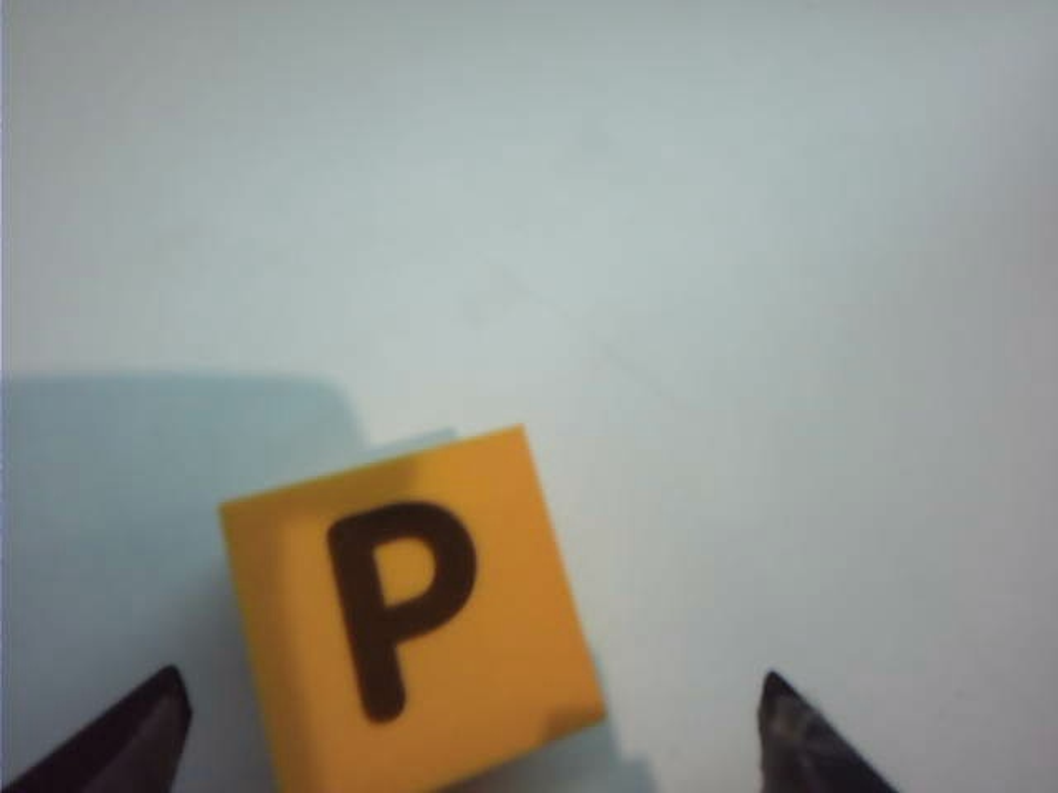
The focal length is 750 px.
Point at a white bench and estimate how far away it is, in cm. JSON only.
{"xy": [744, 248], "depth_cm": 20.5}
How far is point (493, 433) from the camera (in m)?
0.125
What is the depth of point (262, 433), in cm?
16.5
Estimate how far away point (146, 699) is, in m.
0.087
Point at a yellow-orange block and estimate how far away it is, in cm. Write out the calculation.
Position in the image: (415, 613)
Opposite edges: (252, 665), (566, 583)
Size in the image = sqrt((566 - 252)**2 + (665 - 583)**2) = 325 px
Physical size ~ 4.8 cm
Depth = focal length * physical size / size in the image = 750 * 4.8 / 325 = 11.1 cm
